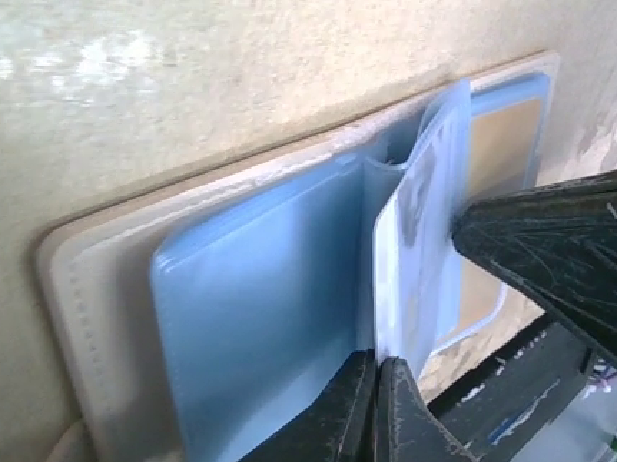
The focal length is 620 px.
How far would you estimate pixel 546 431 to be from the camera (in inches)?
17.15

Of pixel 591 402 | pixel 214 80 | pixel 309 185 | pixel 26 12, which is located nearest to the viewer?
pixel 26 12

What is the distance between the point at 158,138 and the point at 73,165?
0.014 m

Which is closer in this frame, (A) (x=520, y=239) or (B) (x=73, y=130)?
(B) (x=73, y=130)

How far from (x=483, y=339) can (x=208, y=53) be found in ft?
0.657

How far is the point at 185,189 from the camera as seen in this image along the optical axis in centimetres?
11.3

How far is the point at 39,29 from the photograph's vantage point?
0.286 feet

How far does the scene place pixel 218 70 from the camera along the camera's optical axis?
0.108m

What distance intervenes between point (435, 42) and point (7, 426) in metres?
0.117

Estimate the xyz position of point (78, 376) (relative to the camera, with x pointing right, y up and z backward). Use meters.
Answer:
(-0.040, -0.026, -0.115)

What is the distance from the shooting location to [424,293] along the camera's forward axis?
0.170 metres

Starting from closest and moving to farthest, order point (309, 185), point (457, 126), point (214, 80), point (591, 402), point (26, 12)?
point (26, 12), point (214, 80), point (309, 185), point (457, 126), point (591, 402)

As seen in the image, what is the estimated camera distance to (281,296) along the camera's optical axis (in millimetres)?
137

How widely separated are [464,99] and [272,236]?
0.213 ft

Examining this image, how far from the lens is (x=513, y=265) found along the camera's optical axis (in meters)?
0.169

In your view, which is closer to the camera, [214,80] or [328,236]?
[214,80]

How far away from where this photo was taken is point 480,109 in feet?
0.535

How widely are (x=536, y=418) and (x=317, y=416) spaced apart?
1.082 ft

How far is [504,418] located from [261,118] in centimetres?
27.6

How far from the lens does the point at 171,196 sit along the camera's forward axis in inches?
4.40

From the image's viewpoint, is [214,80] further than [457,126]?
No

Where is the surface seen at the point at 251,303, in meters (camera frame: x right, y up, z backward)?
(-0.011, -0.015, -0.130)

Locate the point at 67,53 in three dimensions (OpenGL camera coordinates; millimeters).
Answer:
(-32, 24, -91)
